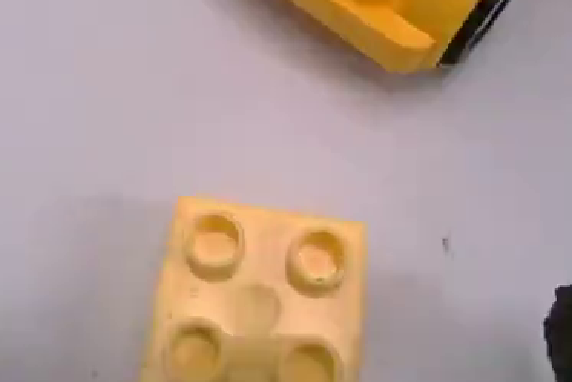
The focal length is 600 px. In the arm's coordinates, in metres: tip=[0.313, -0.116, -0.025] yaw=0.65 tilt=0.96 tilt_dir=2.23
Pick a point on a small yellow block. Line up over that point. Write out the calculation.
Small yellow block: at (253, 345)
Spot straight below the gripper: (261, 321)
Offset right in the image ≈ -0.001 m
Offset up in the image ≈ -0.004 m
Image right, in the arm's axes = (cos(yaw), sin(yaw)) = (cos(0.65), sin(0.65)) = (0.796, 0.605)
Image up, in the arm's axes = (-sin(yaw), cos(yaw)) = (-0.605, 0.796)
Move = offset right * image right + offset up * image up = -0.001 * (0.796, 0.605) + (-0.004) * (-0.605, 0.796) = (0.002, -0.004) m
Target = tip + move = (0.313, -0.116) + (0.002, -0.004) = (0.315, -0.120) m
Length of the move = sqrt(0.002^2 + (-0.004)^2) = 0.004 m
Lined up to begin with (within 0.02 m)? 0.004 < 0.02, so yes
